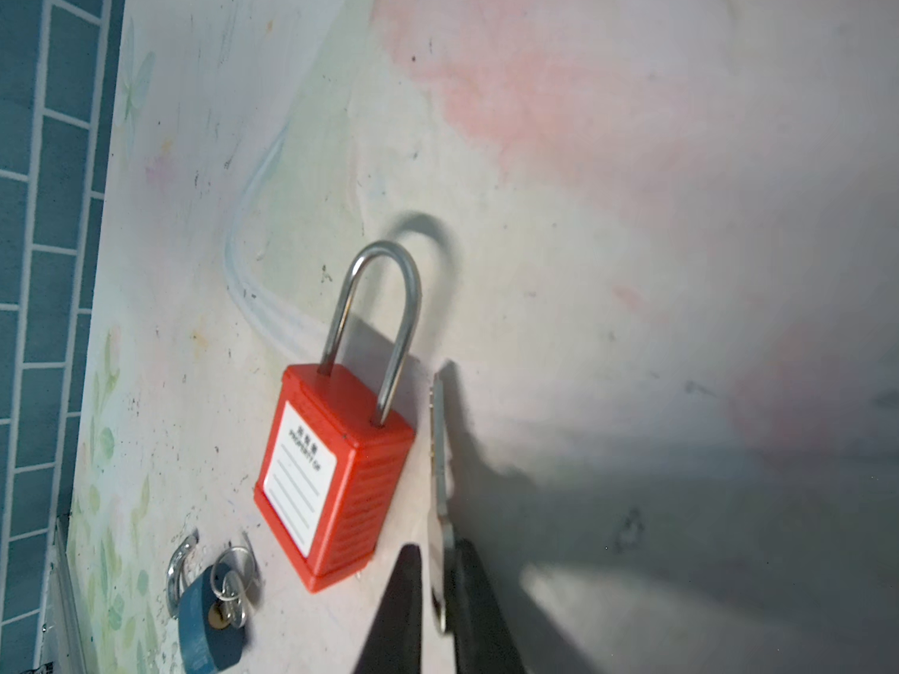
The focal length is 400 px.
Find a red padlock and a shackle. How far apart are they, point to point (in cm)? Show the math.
Red padlock: pixel (341, 440), depth ~ 9.8 cm
Shackle: pixel (381, 248), depth ~ 10.7 cm
Difference in the image plane ~ 4.7 cm
Depth difference = 10.7 - 9.8 = 0.9 cm
Straight-line distance = sqrt(difference in the image plane**2 + depth difference**2) = sqrt(4.7**2 + 0.9**2) = 4.8 cm
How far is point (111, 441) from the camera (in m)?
0.34
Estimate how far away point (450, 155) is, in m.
0.10
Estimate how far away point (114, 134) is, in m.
0.36
